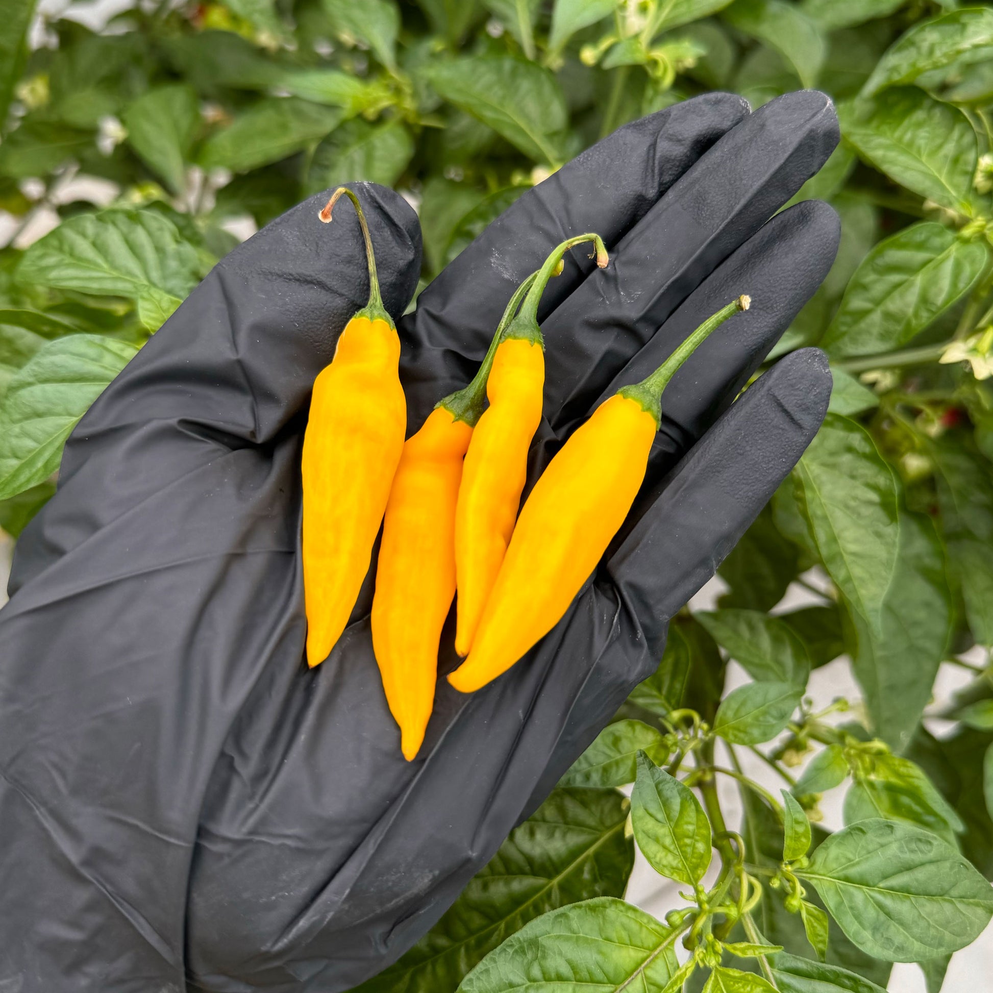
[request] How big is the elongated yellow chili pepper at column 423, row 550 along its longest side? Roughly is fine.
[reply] 9 centimeters
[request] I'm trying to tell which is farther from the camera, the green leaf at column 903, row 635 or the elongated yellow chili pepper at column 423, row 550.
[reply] the green leaf
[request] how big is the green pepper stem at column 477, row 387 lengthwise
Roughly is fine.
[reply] 3 centimeters
